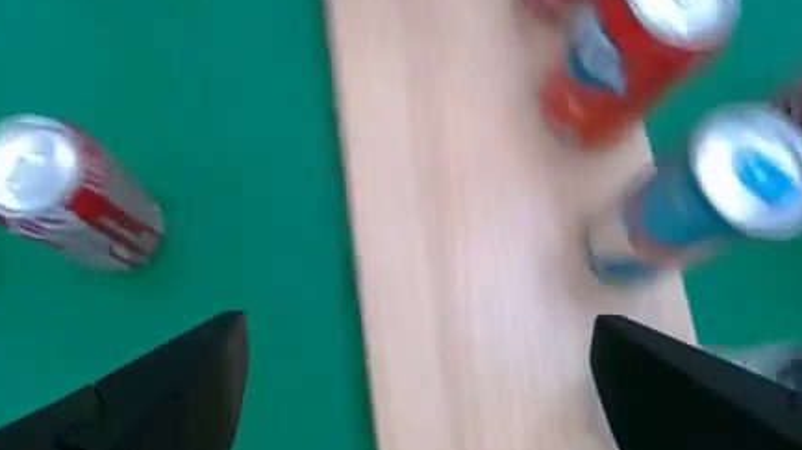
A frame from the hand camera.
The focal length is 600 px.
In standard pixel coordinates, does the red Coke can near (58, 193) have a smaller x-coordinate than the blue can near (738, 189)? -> yes
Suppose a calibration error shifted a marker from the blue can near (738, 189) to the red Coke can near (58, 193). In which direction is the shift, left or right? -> left
